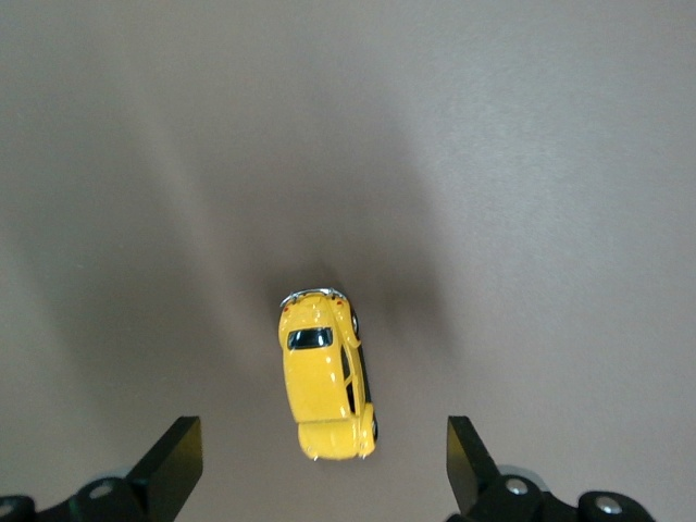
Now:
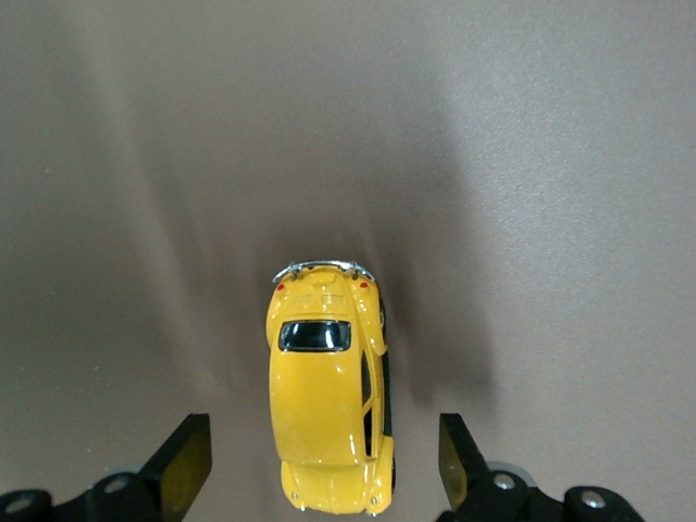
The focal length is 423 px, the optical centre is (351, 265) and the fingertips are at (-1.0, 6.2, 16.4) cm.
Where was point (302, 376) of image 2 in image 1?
[305, 366]
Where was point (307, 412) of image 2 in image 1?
[310, 390]
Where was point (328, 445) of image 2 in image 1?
[326, 410]
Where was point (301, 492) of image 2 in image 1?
[313, 445]
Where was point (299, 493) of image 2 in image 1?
[312, 446]
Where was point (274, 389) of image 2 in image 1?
[288, 377]
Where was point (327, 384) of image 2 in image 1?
[321, 370]
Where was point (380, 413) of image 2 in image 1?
[358, 386]
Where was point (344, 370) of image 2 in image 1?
[330, 359]
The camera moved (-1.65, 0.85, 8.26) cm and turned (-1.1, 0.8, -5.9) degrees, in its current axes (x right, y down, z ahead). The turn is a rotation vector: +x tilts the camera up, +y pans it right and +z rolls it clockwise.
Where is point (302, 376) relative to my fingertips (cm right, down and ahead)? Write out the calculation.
Same point in image 1: (305, 366)
Lens distortion: small
With the camera's turn undone = (305, 366) rotated by (1.1, -0.8, 5.9) degrees = (290, 352)
Parallax in y = 352 − 376 = -24 px
Pixels from centre = 352 − 265 = 87 px
Depth = (focal length × move down − pixels from centre × move ahead) / parallax = (423 × 0.85 − 87 × 8.26) / (-24) = (359.55 − 718.62) / (-24) = -359.07 / (-24) = 15.0 cm
Right of the camera = (x − centre x) × depth / focal length = (302 − 351) × 15.0 / 423 = -1.7 cm
Down from the camera = (y − centre y) × depth / focal length = (376 − 265) × 15.0 / 423 = 3.9 cm
From the fingertips = (right, down, depth) − fingertips = (-1.7, 3.9, 15.0) − (-1.0, 6.2, 16.4) = (-0.7, -2.3, -1.4) cm
Between the fingers? no
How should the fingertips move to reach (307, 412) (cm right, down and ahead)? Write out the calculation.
Same point in image 1: (310, 390)
Lens distortion: small
With the camera's turn undone = (310, 390) rotated by (1.1, -0.8, 5.9) degrees = (292, 376)
Parallax in y = 376 − 412 = -36 px
Pixels from centre = 376 − 265 = 111 px
Depth = (focal length × move down − pixels from centre × move ahead) / parallax = (423 × 0.85 − 111 × 8.26) / (-36) = (359.55 − 916.86) / (-36) = -557.31 / (-36) = 15.5 cm
Right of the camera = (x − centre x) × depth / focal length = (307 − 351) × 15.5 / 423 = -1.6 cm
Down from the camera = (y − centre y) × depth / focal length = (412 − 265) × 15.5 / 423 = 5.4 cm
From the fingertips = (right, down, depth) − fingertips = (-1.6, 5.4, 15.5) − (-1.0, 6.2, 16.4) = (-0.6, -0.8, -0.9) cm
Between the fingers? yes
